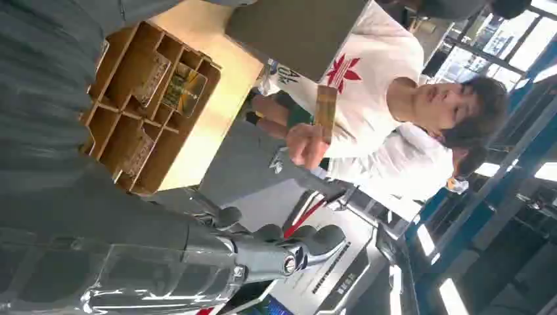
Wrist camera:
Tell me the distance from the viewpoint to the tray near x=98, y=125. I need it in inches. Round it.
13 in
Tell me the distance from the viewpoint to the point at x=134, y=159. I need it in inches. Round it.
13 in
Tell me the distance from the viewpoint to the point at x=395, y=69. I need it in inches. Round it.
34 in
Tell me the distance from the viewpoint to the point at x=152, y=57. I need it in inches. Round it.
12 in
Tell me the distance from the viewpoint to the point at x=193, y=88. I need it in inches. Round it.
13 in
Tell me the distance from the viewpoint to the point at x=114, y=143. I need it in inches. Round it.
13 in
